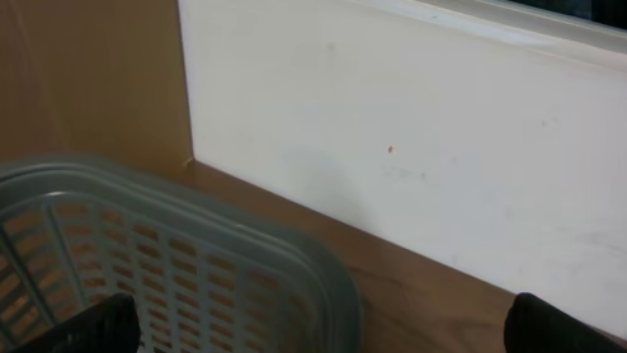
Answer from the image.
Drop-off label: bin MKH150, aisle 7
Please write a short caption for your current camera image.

A grey slatted basket in front of a white panel.

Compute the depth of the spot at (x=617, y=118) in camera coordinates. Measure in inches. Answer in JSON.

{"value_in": 16.9}

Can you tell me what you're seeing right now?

I see a grey slatted plastic basket on a brown surface, with a plain white panel behind it, a brown panel at the left and dark gripper tips at the lower edges.

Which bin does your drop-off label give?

Bin MKH150

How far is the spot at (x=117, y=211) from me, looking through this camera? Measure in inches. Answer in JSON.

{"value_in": 13.0}

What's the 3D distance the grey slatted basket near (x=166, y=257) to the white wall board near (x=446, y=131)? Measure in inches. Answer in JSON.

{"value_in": 14.4}

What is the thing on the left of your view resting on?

A grey plastic basket with slatted sides appears to be resting on a brown surface.

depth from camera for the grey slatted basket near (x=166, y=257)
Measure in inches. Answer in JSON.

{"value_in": 13.4}

